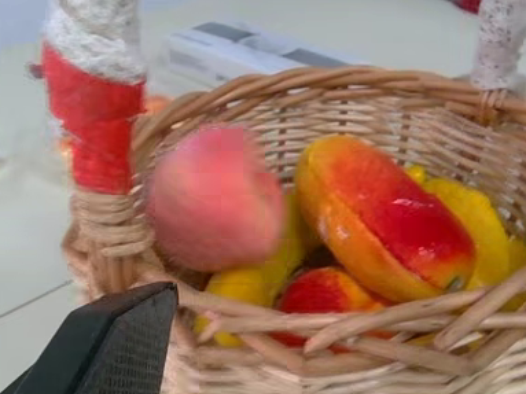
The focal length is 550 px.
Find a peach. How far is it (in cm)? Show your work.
Position in the image: (398, 240)
Endpoints: (339, 262), (417, 184)
Size in the image = √((417 − 339)² + (262 − 184)²) = 110 px
True size ≈ 4.4 cm
Depth = focal length × true size ÷ size in the image = 550 × 4.4 ÷ 110 = 22.0 cm
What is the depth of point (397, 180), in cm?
22.1
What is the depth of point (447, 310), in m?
0.134
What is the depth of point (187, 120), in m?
0.261
